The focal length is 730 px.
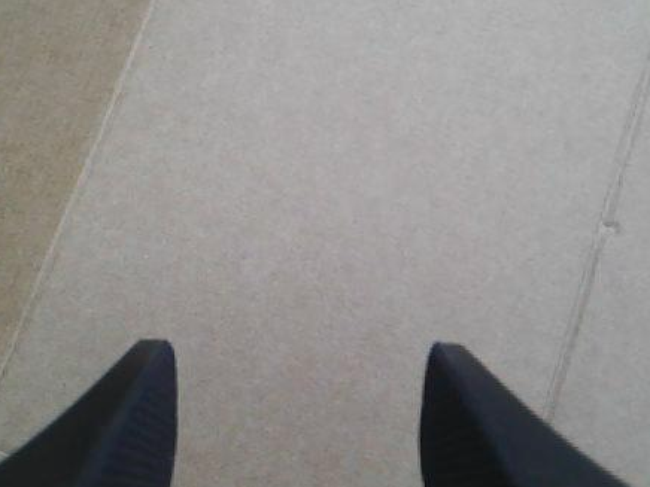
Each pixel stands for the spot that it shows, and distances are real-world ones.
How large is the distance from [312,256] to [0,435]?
0.423ft

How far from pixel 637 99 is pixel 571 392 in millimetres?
109

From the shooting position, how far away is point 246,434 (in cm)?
26.3

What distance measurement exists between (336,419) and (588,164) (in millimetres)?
129

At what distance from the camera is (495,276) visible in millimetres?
268

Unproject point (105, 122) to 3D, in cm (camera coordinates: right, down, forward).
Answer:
(-8.6, -4.7, 28.3)

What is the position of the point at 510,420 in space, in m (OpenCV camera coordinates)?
(0.023, 0.022, 0.096)

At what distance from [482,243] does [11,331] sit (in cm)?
17.6

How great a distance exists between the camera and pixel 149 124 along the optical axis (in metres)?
0.28

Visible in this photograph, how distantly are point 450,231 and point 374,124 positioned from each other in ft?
0.16

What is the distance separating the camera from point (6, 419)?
0.27 m

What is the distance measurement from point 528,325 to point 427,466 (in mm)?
156

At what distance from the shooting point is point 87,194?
0.915 ft

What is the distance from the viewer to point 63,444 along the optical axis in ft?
0.28

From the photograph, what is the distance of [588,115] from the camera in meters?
0.28

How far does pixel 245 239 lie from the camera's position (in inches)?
10.77

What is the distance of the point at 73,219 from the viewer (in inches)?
10.92

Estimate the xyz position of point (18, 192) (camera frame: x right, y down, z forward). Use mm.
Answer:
(-118, -20, 280)
